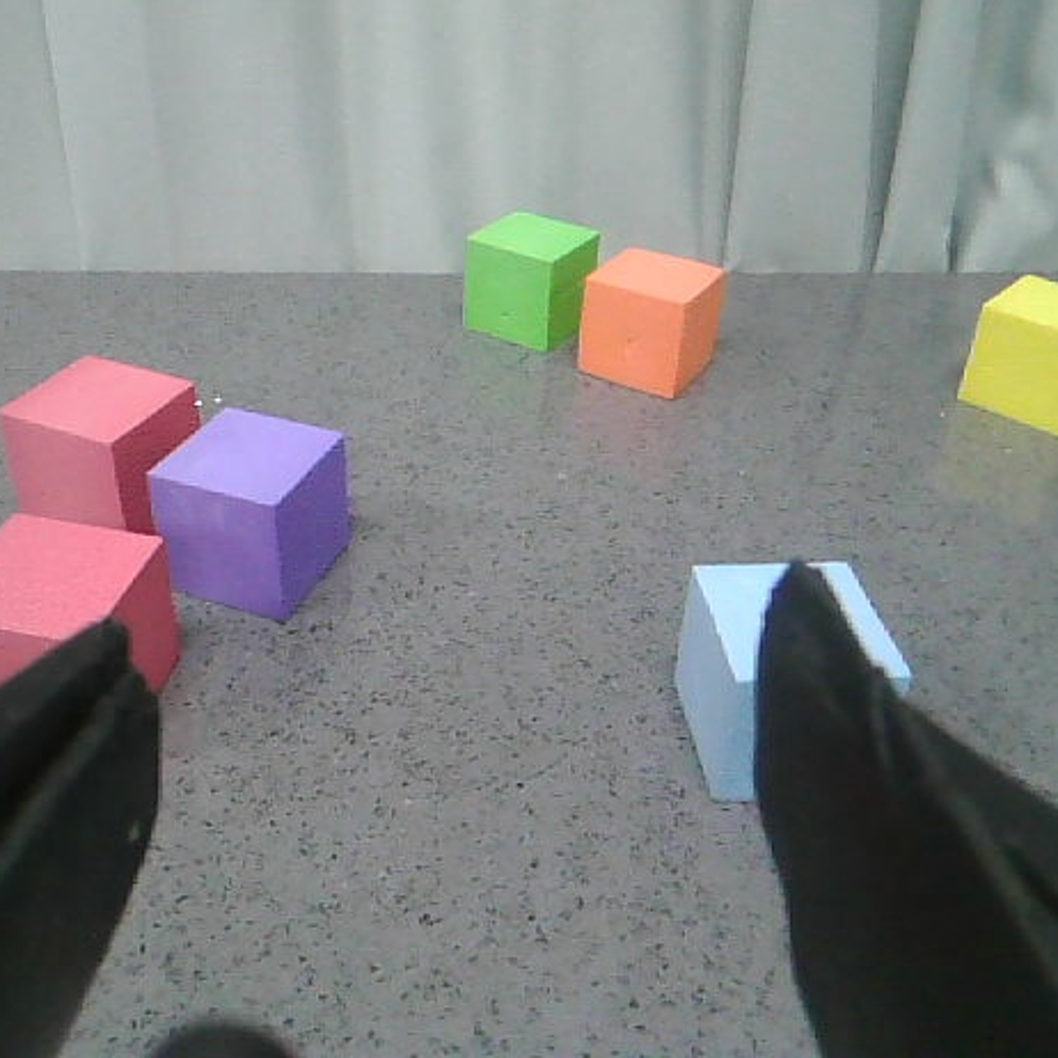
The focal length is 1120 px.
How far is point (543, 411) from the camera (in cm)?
62.3
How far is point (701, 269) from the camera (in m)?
0.644
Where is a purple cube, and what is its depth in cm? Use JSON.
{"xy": [248, 498], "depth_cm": 44.3}
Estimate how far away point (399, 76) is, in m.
0.713
